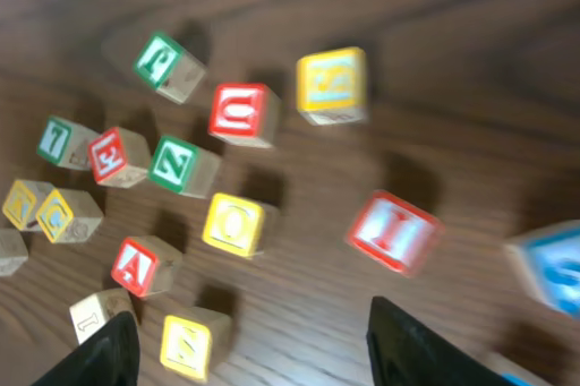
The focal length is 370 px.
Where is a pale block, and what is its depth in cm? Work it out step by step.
Pixel: (70, 215)
Edges: (47, 237), (90, 195)
Size in pixels = sqrt((90 - 47)^2 + (237 - 195)^2) = 60 px
Physical size ≈ 4.3 cm
Depth = focal length * physical size / size in pixels = 370 * 4.3 / 60 = 26.5 cm
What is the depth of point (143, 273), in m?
0.227
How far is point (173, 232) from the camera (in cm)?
25.5
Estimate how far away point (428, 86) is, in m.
0.196
